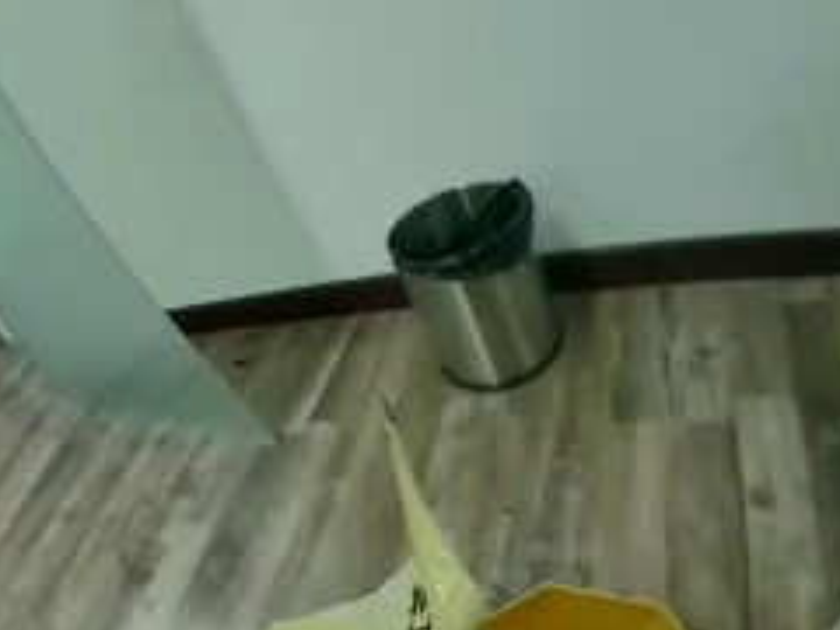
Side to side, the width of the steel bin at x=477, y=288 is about 8.5 inches.
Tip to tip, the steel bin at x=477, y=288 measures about 14.2 inches.
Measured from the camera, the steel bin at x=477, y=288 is 31.5 inches away.
